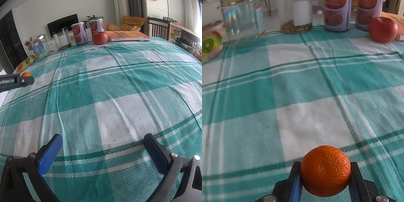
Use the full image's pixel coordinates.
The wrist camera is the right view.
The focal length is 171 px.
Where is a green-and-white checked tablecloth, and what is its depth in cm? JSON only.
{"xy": [354, 94], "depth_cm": 23.2}
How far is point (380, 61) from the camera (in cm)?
29.2
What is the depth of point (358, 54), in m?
0.30
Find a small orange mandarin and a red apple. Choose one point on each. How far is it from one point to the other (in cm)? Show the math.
Small orange mandarin: at (325, 170), depth ≈ 10.0 cm
Red apple: at (382, 29), depth ≈ 31.0 cm
Difference across the image ≈ 25.8 cm
Depth difference = 31.0 - 10.0 = 21.0 cm
Total distance = sqrt(difference across the image^2 + depth difference^2) = sqrt(25.8^2 + 21.0^2) = 33.3 cm
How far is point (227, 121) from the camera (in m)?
0.20
